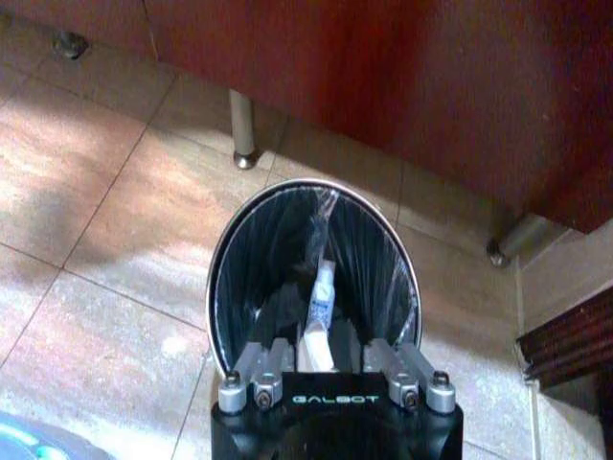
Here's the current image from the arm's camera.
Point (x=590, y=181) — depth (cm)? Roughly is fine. approx. 46 centimeters
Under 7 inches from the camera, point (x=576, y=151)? no
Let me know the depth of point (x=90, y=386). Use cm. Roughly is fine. approx. 54 centimeters
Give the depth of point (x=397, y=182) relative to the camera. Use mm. approx. 762 millimeters
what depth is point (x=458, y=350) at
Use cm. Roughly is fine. approx. 63 centimeters
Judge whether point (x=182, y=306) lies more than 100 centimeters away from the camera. no
